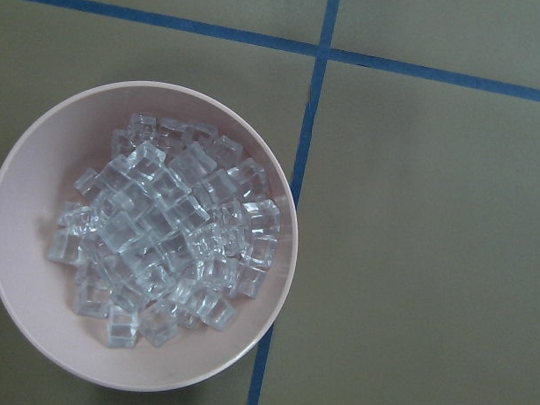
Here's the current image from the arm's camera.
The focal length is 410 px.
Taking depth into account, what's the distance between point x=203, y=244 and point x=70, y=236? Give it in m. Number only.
0.100
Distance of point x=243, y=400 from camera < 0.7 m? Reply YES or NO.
YES
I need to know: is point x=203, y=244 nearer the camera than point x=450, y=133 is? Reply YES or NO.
YES
